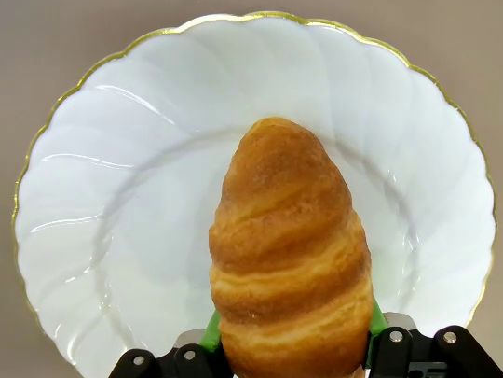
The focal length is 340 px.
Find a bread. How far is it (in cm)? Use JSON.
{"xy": [292, 281], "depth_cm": 9.8}
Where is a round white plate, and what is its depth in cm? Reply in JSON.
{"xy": [117, 197], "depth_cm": 11.8}
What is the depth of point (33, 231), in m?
0.117
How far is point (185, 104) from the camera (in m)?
0.104
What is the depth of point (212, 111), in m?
0.107
